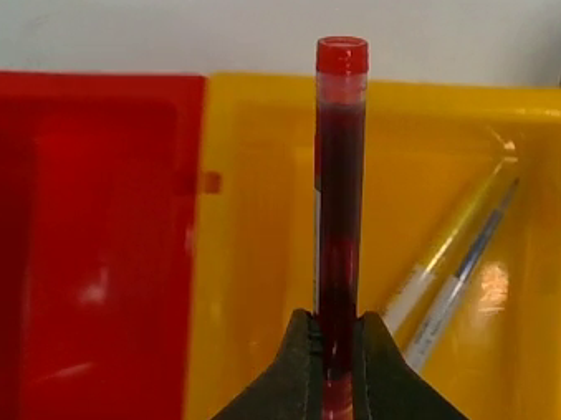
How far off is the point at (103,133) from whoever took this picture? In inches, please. 10.8
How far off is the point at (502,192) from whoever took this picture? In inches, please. 9.8
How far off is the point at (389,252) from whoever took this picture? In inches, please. 10.3
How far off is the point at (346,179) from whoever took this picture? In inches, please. 4.3
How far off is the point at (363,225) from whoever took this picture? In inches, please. 10.4
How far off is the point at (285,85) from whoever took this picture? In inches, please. 7.9
